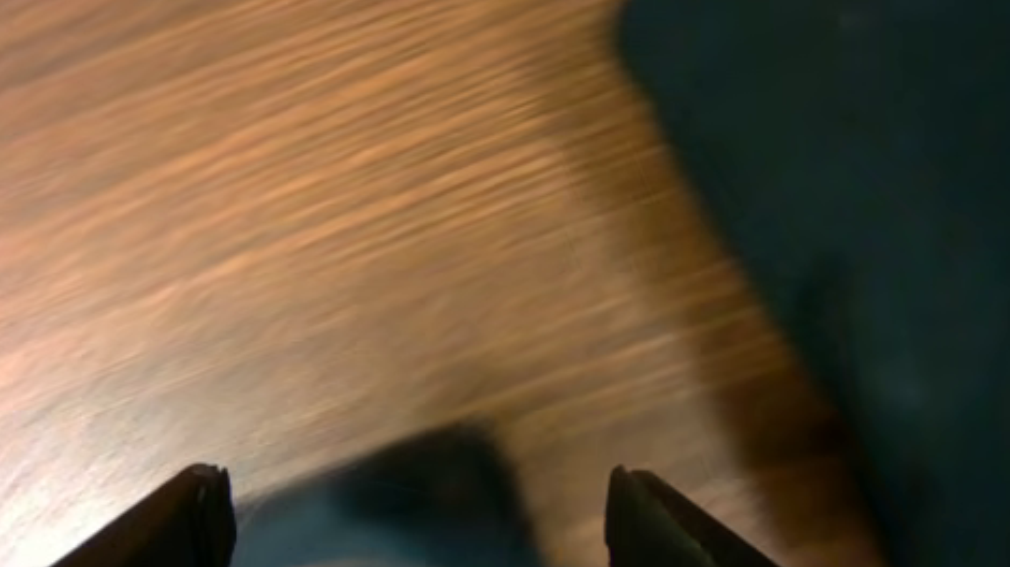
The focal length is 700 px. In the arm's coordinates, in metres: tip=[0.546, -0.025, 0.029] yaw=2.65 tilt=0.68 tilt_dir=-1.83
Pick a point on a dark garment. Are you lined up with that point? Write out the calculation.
Dark garment: at (867, 41)
Spot straight below the gripper: (455, 475)
Offset right in the image ≈ 0.078 m
Offset up in the image ≈ 0.079 m
Image right, in the arm's axes = (cos(yaw), sin(yaw)) = (cos(2.65), sin(2.65)) = (-0.882, 0.472)
Image up, in the arm's axes = (-sin(yaw), cos(yaw)) = (-0.472, -0.882)
Move = offset right × image right + offset up × image up = 0.078 × (-0.882, 0.472) + 0.079 × (-0.472, -0.882) = (-0.106, -0.033) m
New position = tip + move = (0.546, -0.025) + (-0.106, -0.033) = (0.440, -0.058) m
Distance to move = √((-0.106)² + (-0.033)²) = 0.111 m
Lined up (within 0.02 m)? 0.111 ≥ 0.02, so no
